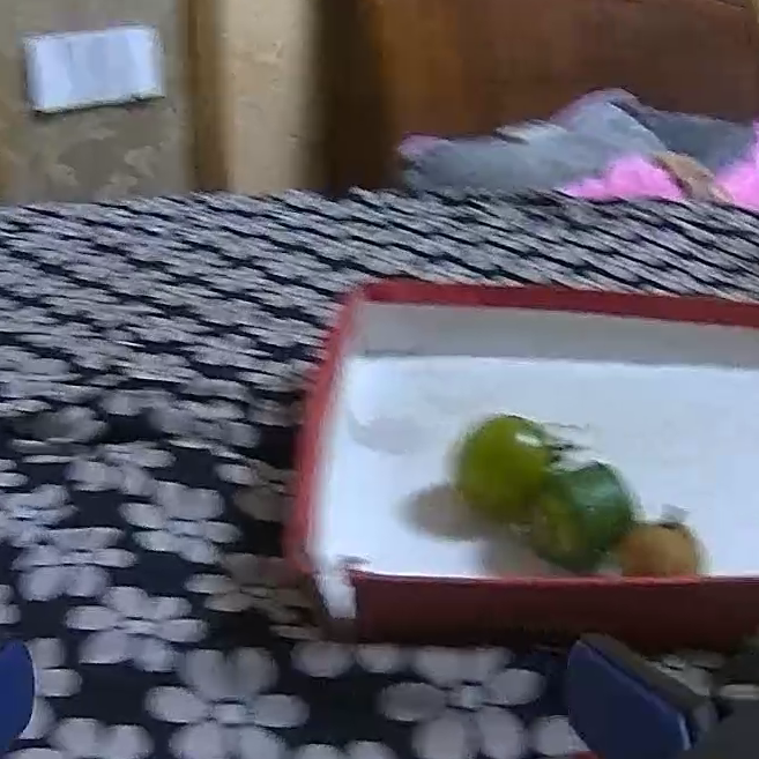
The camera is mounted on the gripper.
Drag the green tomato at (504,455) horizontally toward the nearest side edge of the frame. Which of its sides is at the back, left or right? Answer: left
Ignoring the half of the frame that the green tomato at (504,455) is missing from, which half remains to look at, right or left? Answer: right
